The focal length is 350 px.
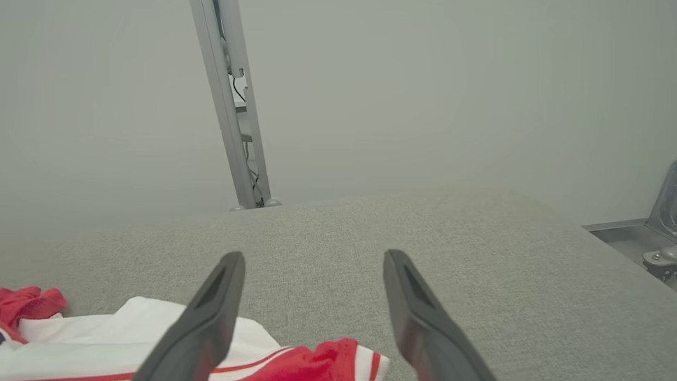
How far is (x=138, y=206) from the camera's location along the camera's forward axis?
67.9 centimetres

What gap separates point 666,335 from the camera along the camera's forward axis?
0.717 ft

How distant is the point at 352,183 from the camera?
0.746 m

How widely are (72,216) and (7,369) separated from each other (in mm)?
664

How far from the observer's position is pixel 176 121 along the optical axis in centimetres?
63.2

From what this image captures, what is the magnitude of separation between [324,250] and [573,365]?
197 millimetres

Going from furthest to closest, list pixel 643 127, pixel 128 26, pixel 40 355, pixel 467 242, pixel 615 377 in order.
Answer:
pixel 643 127 → pixel 128 26 → pixel 467 242 → pixel 615 377 → pixel 40 355

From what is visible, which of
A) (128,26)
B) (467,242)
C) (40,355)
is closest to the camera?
(40,355)

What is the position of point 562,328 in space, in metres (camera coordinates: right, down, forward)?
(0.147, 0.090, 0.224)

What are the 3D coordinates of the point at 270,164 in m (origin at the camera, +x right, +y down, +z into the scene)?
(-0.140, -0.052, 0.705)

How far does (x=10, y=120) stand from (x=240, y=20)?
0.453 metres

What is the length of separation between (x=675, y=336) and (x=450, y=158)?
556mm

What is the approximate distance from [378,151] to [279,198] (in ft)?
0.752

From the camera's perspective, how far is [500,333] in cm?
22.0

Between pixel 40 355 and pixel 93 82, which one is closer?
pixel 40 355

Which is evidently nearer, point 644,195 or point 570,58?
point 570,58

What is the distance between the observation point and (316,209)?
16.23 inches

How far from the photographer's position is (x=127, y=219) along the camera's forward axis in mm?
685

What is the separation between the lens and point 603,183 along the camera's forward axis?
82.6 cm

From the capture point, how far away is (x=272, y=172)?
2.340 ft

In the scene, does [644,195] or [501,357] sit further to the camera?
[644,195]

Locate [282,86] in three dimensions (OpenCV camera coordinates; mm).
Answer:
(-105, -188, 650)

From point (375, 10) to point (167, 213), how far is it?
55.1cm
